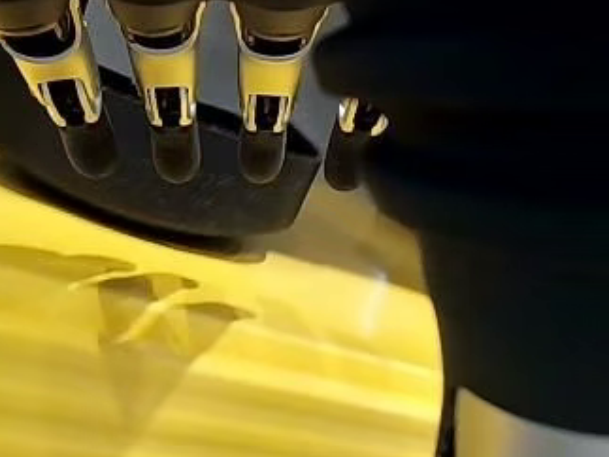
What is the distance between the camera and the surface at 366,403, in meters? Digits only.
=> 0.143
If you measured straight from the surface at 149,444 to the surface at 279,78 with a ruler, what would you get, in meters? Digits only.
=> 0.094
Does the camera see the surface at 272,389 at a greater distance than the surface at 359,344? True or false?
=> false
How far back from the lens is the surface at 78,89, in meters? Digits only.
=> 0.143
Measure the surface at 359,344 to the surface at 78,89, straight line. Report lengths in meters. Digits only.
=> 0.097
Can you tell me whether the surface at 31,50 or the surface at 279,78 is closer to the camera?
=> surface at 31,50
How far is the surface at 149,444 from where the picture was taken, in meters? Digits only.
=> 0.124
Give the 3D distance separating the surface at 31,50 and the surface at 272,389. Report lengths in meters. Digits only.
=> 0.090
